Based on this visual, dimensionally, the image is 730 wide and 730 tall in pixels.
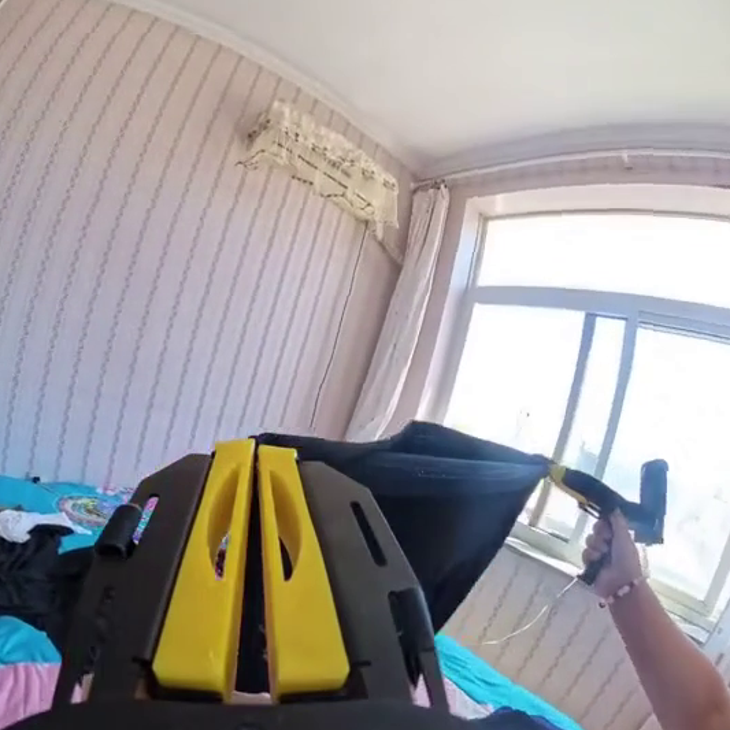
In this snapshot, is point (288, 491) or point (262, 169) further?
point (262, 169)

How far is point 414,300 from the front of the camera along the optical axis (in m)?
2.542

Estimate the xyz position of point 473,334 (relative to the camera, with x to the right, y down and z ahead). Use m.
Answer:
(0.723, -0.211, 2.597)

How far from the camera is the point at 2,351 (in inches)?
47.04

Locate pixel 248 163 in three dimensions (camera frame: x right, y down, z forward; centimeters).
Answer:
(-54.6, -108.1, 186.2)

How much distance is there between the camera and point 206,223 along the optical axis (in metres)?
1.820

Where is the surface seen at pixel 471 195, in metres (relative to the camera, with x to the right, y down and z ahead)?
(0.780, -1.185, 2.618)

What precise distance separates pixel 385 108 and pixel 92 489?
2.768m

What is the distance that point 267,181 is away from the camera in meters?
2.014

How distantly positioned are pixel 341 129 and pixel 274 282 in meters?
1.121

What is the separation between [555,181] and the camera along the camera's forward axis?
2.239 m

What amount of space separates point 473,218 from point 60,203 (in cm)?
249.7

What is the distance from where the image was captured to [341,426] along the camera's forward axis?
2677 mm

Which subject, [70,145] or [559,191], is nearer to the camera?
[70,145]

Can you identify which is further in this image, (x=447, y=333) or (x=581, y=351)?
(x=447, y=333)

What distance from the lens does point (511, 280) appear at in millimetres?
2573

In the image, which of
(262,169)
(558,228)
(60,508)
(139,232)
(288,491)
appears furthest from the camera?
(558,228)

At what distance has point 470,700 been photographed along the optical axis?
0.981m

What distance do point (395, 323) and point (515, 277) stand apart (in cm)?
88.7

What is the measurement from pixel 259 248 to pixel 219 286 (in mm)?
319

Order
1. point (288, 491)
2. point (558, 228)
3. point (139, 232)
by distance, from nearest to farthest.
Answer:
1. point (288, 491)
2. point (139, 232)
3. point (558, 228)

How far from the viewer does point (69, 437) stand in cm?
145.3

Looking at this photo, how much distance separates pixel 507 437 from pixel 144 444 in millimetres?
2014
